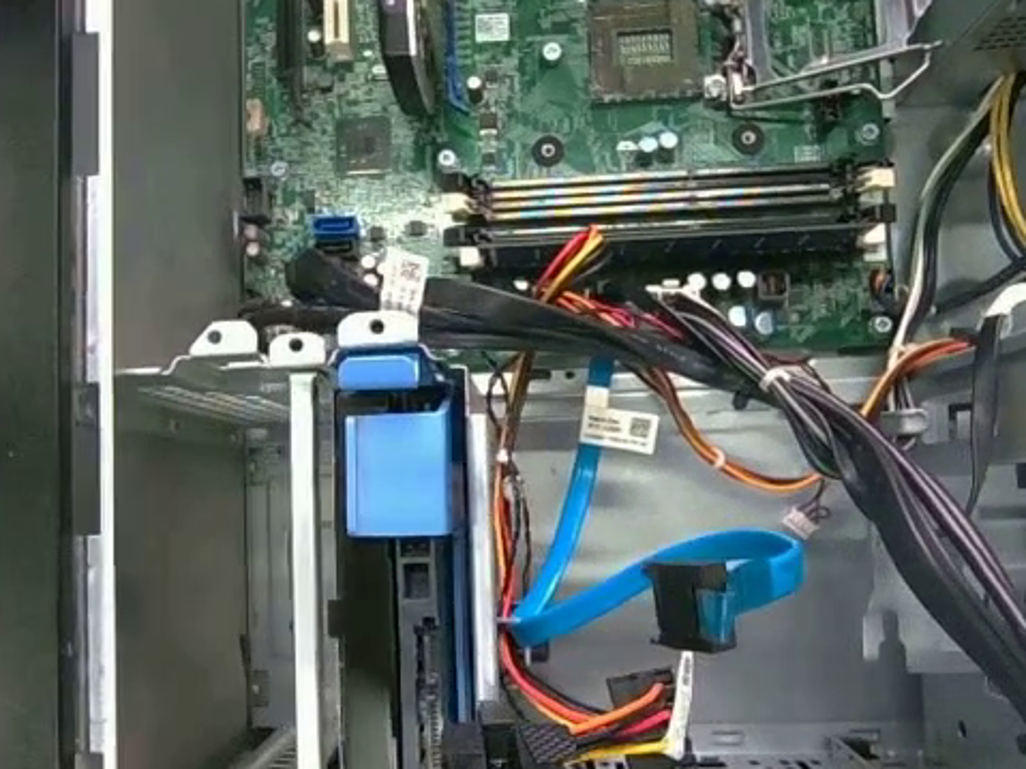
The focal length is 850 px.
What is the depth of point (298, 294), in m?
0.290
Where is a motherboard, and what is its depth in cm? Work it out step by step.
Pixel: (478, 86)
Edges: (245, 132), (885, 132)
Size in the image = 885 - 245 = 640 px
Physical size ≈ 24.1 cm
Distance from the camera = focal length · physical size / size in the image = 850 · 24.1 / 640 = 32.0 cm
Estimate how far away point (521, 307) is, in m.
0.246
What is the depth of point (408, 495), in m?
0.180
